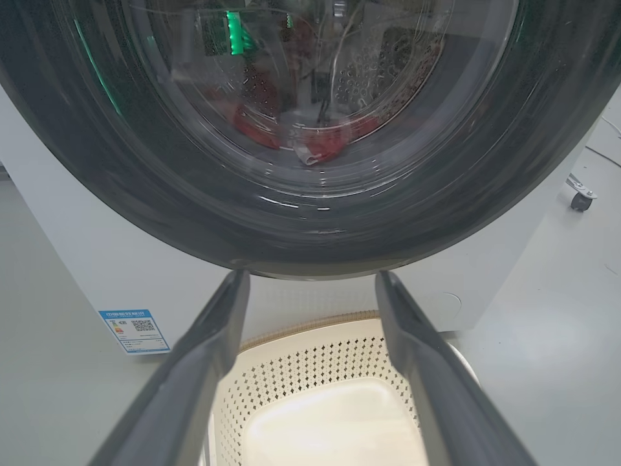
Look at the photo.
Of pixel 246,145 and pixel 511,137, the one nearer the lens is pixel 511,137.
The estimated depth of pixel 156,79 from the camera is 0.267 m.
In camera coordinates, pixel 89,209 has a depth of 0.306 m.
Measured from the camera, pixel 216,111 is 0.297 m away.
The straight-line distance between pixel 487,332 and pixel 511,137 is 0.453 m.
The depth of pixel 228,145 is 0.306 m.
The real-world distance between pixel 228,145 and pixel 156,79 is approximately 0.077 m.
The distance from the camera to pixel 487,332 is 0.583 m.
